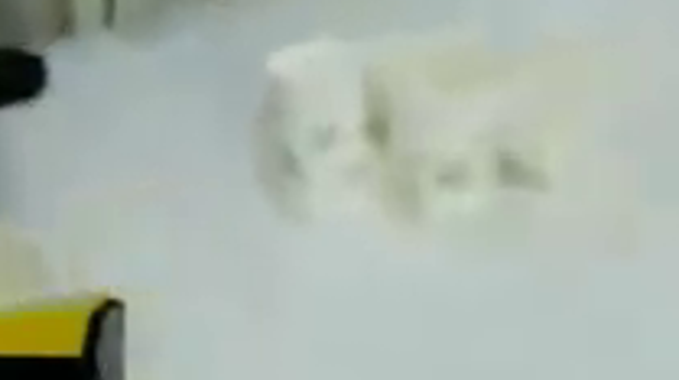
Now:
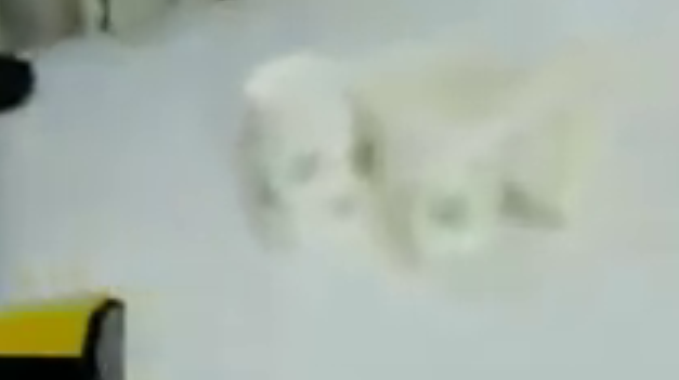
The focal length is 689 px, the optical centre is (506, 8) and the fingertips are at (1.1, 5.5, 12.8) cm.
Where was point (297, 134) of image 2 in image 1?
[315, 109]
